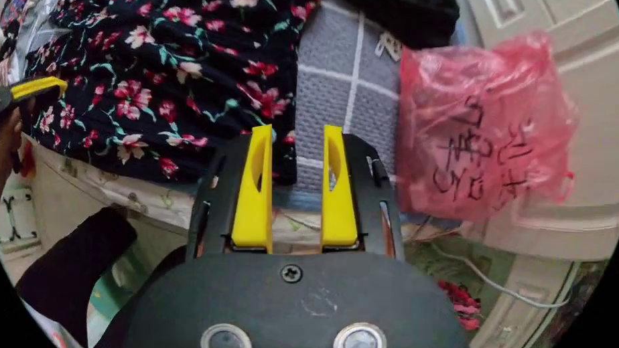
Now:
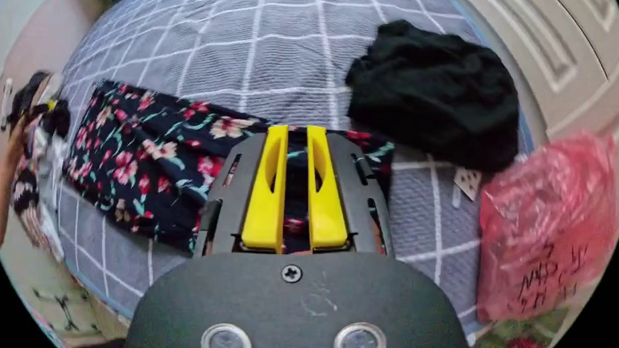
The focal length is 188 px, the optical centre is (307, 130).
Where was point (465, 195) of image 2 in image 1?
[389, 53]
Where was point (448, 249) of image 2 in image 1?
[364, 82]
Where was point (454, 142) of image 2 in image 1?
[382, 1]
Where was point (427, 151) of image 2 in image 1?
[360, 8]
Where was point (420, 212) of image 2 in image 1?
[342, 42]
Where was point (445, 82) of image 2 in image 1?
out of view
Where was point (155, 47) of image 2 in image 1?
out of view
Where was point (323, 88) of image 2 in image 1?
out of view
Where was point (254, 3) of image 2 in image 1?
out of view
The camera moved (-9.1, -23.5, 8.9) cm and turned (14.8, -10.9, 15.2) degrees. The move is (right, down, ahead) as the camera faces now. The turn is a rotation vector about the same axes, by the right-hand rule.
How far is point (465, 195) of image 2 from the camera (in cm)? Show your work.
Match in image 1: (389, 53)
Lens distortion: too large to triangulate
Depth by eye ≈ 26.0 cm
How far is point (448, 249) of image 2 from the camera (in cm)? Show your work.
Match in image 1: (364, 82)
Lens distortion: too large to triangulate
Depth by eye ≈ 22.6 cm
